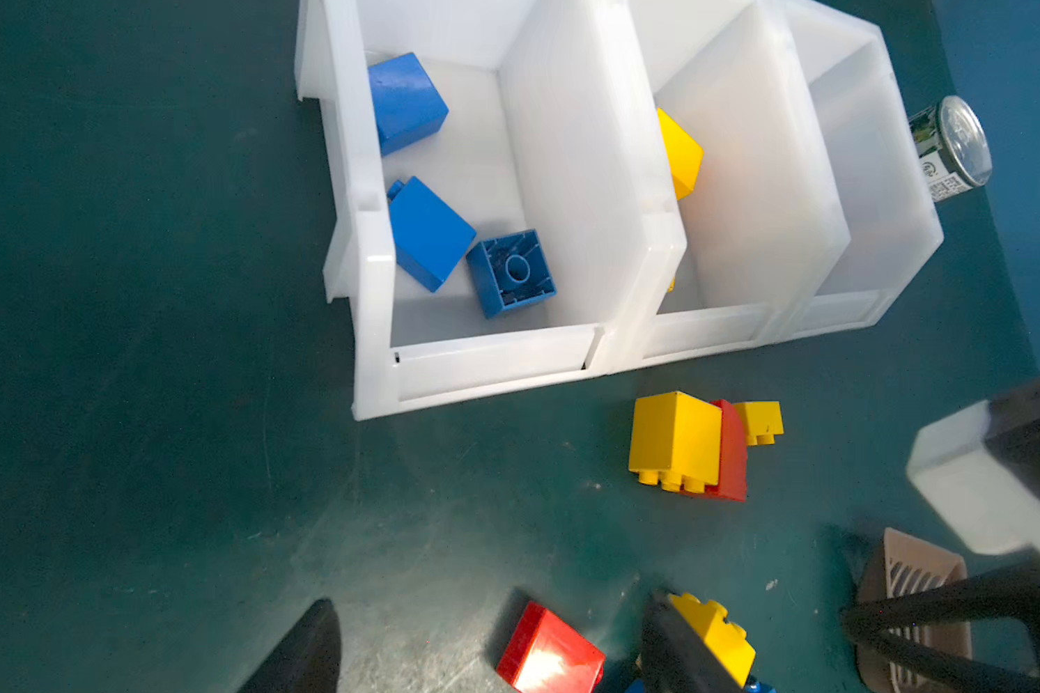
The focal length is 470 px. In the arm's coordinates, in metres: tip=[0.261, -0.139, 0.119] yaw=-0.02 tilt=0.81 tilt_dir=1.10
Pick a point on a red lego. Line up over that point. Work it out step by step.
Red lego: pixel (549, 665)
Where the gripper would land: (374, 532)
Gap right in the image ~ 0.075 m
Gap up in the image ~ -0.054 m
Image right, in the arm's axes = (cos(yaw), sin(yaw)) = (cos(-0.02), sin(-0.02)) = (1.000, -0.020)
Image up, in the arm's axes = (-sin(yaw), cos(yaw)) = (0.020, 1.000)
Move = gap right * image right + gap up * image up = 0.075 * (1.000, -0.020) + (-0.054) * (0.020, 1.000) = (0.074, -0.056) m
New position = tip + move = (0.261, -0.139) + (0.074, -0.056) = (0.335, -0.195) m
Distance to move = sqrt(0.074**2 + (-0.056)**2) = 0.093 m
Lined up to begin with (within 0.02 m)? 0.093 >= 0.02, so no
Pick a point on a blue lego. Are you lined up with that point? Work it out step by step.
Blue lego: pixel (410, 108)
Where the gripper would land: (374, 532)
Gap right in the image ~ 0.004 m
Gap up in the image ~ 0.174 m
Image right, in the arm's axes = (cos(yaw), sin(yaw)) = (cos(-0.02), sin(-0.02)) = (1.000, -0.020)
Image up, in the arm's axes = (-sin(yaw), cos(yaw)) = (0.020, 1.000)
Move = gap right * image right + gap up * image up = 0.004 * (1.000, -0.020) + 0.174 * (0.020, 1.000) = (0.007, 0.174) m
New position = tip + move = (0.261, -0.139) + (0.007, 0.174) = (0.268, 0.035) m
Distance to move = sqrt(0.007**2 + 0.174**2) = 0.174 m
Lined up (within 0.02 m)? 0.174 >= 0.02, so no
